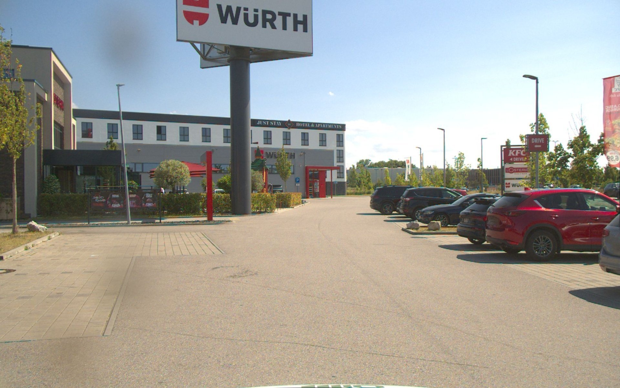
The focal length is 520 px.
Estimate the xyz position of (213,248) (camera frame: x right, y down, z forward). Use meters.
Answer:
(-2.85, 1.54, 14.69)

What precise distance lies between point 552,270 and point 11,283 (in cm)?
1019

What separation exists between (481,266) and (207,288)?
5.83 m

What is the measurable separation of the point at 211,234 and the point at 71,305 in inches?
477

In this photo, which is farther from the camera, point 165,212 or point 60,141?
point 60,141

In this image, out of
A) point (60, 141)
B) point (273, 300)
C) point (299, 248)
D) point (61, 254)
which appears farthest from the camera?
point (60, 141)

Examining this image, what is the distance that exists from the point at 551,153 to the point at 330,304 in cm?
2171

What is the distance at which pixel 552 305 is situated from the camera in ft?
23.7

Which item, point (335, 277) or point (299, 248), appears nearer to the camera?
point (335, 277)

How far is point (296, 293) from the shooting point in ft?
26.4

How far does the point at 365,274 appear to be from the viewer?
32.9ft

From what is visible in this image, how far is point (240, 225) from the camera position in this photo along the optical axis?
23350 mm

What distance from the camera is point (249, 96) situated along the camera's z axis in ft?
103

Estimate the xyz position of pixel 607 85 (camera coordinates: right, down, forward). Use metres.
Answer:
(13.16, -4.53, 23.49)

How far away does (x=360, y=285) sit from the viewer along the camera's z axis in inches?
349

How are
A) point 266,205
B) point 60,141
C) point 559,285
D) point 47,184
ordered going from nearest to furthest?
point 559,285
point 47,184
point 266,205
point 60,141

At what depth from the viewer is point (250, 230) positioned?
21.0 metres

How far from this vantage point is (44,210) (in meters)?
28.1

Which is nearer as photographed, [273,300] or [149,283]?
[273,300]

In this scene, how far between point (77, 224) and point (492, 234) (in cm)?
1814

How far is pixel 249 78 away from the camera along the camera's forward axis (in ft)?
103

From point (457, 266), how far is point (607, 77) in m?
17.3

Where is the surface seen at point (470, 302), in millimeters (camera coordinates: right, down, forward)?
(2245, 1529, 7529)
